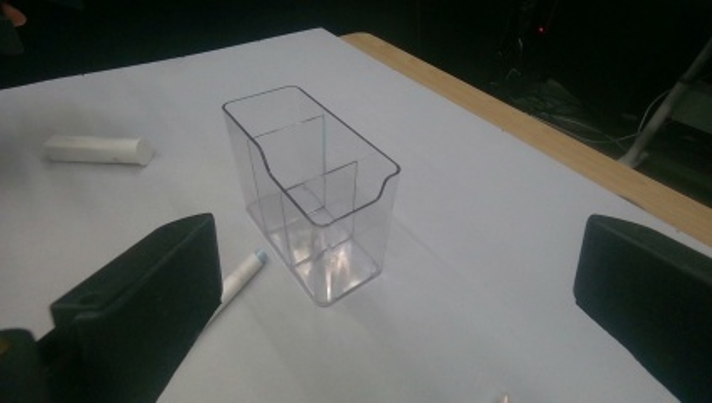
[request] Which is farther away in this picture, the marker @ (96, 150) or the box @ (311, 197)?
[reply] That's the marker.
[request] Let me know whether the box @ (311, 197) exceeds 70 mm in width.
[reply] Yes.
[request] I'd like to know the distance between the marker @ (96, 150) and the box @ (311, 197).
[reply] Estimated: 24.4 cm.
